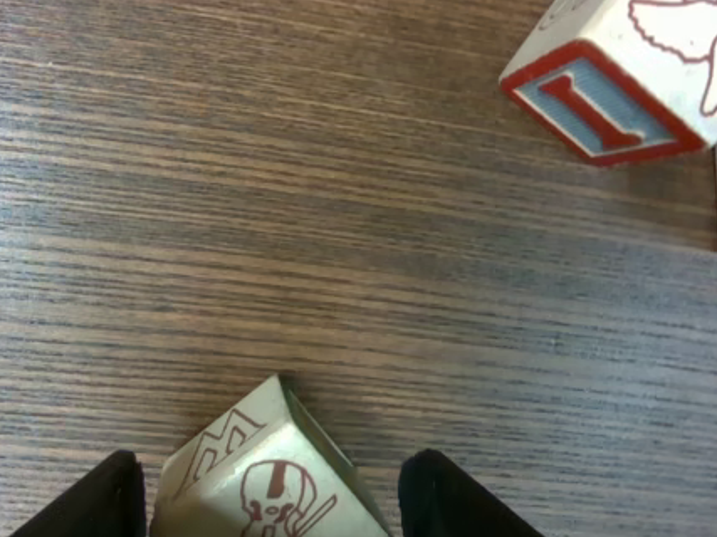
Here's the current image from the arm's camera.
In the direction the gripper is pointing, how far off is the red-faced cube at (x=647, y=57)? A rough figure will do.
The red-faced cube at (x=647, y=57): 2 centimetres.
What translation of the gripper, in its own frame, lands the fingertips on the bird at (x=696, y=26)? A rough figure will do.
You'd move 7 centimetres to the right, 7 centimetres up and 2 centimetres forward.
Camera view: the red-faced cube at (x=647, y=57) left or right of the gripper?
Confirmed: right.
